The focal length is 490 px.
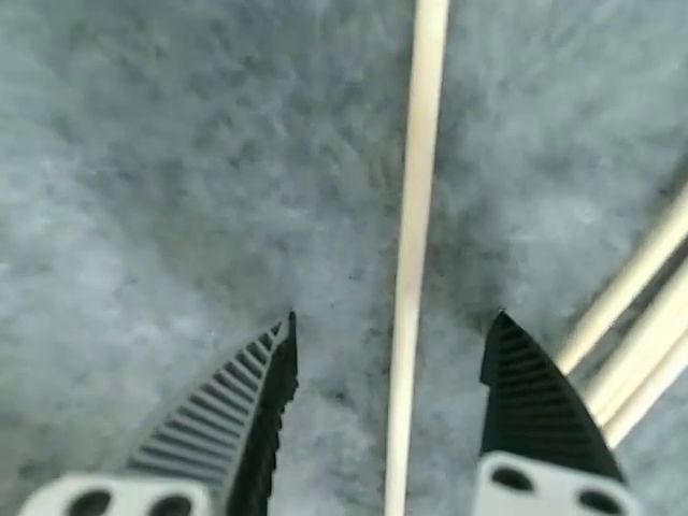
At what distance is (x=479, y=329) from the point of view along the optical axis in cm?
12.4

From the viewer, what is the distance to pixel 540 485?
7.1 cm

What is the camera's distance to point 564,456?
81 millimetres

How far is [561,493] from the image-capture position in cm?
6.9

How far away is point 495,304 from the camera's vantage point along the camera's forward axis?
0.119 metres

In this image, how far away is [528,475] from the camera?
73 millimetres

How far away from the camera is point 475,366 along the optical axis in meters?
0.131

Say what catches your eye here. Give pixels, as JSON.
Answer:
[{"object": "lone chopstick", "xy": [414, 205]}]
